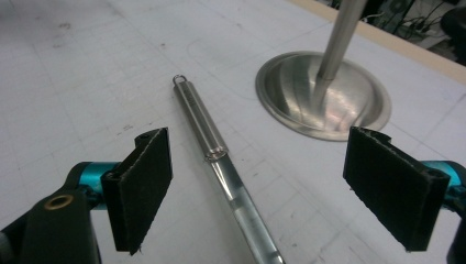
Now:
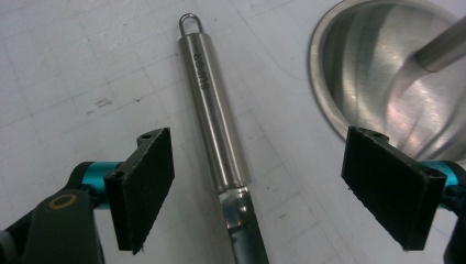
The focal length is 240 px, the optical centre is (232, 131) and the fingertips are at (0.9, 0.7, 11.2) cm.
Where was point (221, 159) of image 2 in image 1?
[206, 138]
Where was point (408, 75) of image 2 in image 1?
[323, 89]
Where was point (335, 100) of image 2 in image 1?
[284, 112]
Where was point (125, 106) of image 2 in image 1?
[142, 127]
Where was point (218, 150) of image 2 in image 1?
[203, 134]
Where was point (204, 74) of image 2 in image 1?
[191, 99]
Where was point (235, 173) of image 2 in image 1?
[216, 143]
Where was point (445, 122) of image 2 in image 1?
[359, 112]
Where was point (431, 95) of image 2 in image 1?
[342, 97]
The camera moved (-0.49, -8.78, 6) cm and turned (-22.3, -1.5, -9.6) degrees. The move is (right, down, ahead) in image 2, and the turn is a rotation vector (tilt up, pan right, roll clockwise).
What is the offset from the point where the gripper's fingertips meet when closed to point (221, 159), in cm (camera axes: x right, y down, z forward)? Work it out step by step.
In image 1: (206, 138)
Lens distortion: small
Corrected for the turn = (206, 138) rotated by (22.3, 1.5, 9.6) degrees = (218, 37)
Disparity in y = 37 - 159 = -122 px
Pixels from centre = 37 - 131 = -94 px
Depth = (focal length · move down - pixels from centre · move ahead) / disparity = (240 · (-8.78) - (-94) · 6) / (-122) = (-2107.2 - (-564)) / (-122) = -1543.2 / (-122) = 12.6 cm
Right of the camera = (x - centre x) · depth / focal length = (221 - 232) · 12.6 / 240 = -0.6 cm
Down from the camera = (y - centre y) · depth / focal length = (159 - 131) · 12.6 / 240 = 1.5 cm
Offset = (right, down, depth) - fingertips = (-0.6, 1.5, 12.6) - (0.9, 0.7, 11.2) = (-1.5, 0.8, 1.4) cm
Between the fingers? maybe
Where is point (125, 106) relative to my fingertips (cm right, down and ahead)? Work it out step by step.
In image 1: (142, 127)
Lens distortion: small
Corrected for the turn = (142, 127) rotated by (22.3, 1.5, 9.6) degrees = (151, 12)
Disparity in y = 12 - 106 = -94 px
Pixels from centre = 12 - 131 = -119 px
Depth = (focal length · move down - pixels from centre · move ahead) / disparity = (240 · (-8.78) - (-119) · 6) / (-94) = (-2107.2 - (-714)) / (-94) = -1393.2 / (-94) = 14.8 cm
Right of the camera = (x - centre x) · depth / focal length = (125 - 232) · 14.8 / 240 = -6.6 cm
Down from the camera = (y - centre y) · depth / focal length = (106 - 131) · 14.8 / 240 = -1.5 cm
Offset = (right, down, depth) - fingertips = (-6.6, -1.5, 14.8) - (0.9, 0.7, 11.2) = (-7.5, -2.2, 3.6) cm
Between the fingers? no
